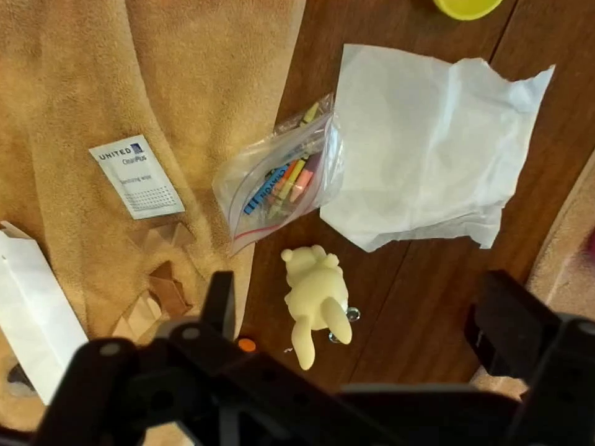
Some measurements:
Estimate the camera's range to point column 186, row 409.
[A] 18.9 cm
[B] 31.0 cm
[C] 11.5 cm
[C]
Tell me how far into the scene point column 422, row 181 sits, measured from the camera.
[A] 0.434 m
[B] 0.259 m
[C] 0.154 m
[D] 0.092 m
[A]
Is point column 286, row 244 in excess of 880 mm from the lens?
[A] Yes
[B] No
[B]
